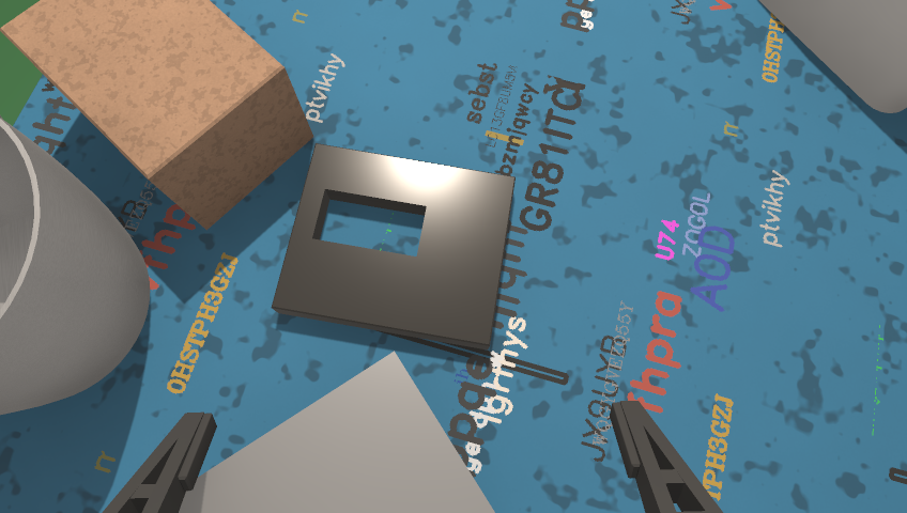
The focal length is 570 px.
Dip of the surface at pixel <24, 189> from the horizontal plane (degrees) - 80 deg
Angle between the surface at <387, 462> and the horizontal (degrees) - 0 deg
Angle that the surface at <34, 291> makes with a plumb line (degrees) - 1 deg
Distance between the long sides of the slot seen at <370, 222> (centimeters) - 2.0 centimetres
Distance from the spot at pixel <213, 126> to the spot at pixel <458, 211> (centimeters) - 8.7 centimetres
